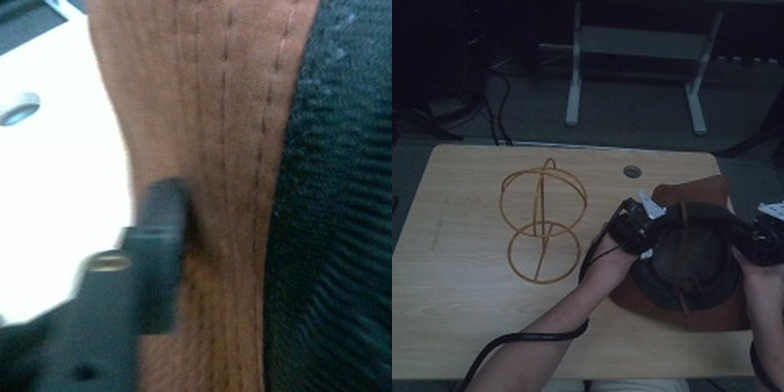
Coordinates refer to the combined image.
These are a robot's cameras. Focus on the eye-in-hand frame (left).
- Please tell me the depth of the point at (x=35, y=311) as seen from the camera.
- Approx. 22.7 centimeters.
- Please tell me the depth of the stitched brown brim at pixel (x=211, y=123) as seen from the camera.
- Approx. 8.9 centimeters.
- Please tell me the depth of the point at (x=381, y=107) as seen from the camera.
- Approx. 6.5 centimeters.
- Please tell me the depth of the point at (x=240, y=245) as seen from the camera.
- Approx. 9.2 centimeters.
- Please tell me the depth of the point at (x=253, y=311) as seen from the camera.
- Approx. 9.4 centimeters.
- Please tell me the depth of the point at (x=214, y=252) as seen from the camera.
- Approx. 9.9 centimeters.
